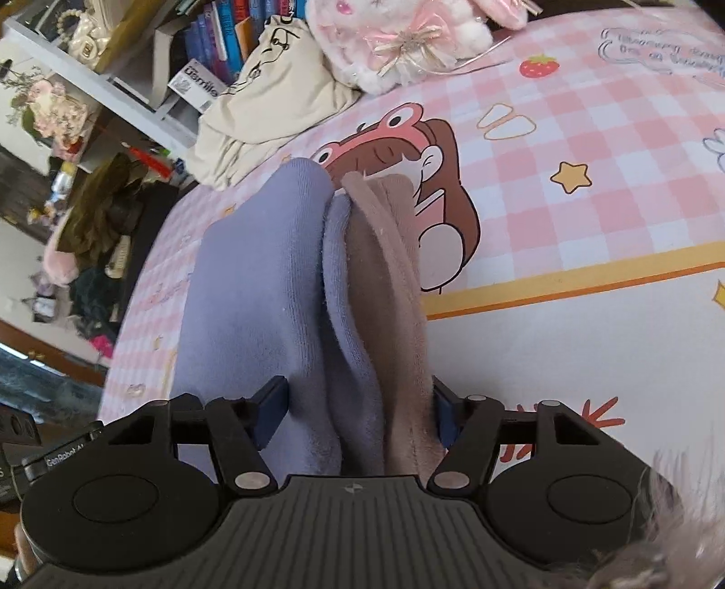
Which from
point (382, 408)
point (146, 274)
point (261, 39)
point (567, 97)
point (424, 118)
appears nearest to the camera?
point (382, 408)

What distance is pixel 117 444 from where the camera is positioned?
0.198ft

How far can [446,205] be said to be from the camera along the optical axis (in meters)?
0.207

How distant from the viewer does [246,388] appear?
144 mm

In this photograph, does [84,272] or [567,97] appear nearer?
[567,97]

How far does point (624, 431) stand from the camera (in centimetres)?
9.9

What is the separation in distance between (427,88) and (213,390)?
0.317 m

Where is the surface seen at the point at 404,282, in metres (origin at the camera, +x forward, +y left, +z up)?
(0.139, -0.022, 0.009)

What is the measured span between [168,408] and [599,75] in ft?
1.075

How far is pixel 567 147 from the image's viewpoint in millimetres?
165

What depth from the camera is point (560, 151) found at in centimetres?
16.8

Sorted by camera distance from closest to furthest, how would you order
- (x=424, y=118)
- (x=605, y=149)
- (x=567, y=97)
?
1. (x=605, y=149)
2. (x=567, y=97)
3. (x=424, y=118)

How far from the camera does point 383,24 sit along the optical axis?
0.237m

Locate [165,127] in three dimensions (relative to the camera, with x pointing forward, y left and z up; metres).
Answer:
(0.487, 0.339, 0.318)

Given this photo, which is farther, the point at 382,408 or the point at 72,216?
the point at 72,216

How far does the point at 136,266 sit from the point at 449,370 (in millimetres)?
712

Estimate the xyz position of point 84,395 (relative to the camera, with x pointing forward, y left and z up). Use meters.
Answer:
(2.111, 2.261, -0.777)

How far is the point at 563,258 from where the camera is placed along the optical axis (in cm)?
14.6

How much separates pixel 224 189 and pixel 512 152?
435 mm

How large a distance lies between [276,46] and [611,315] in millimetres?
494

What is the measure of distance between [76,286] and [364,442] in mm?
936

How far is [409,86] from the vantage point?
11.71 inches

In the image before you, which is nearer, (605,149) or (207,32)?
(605,149)
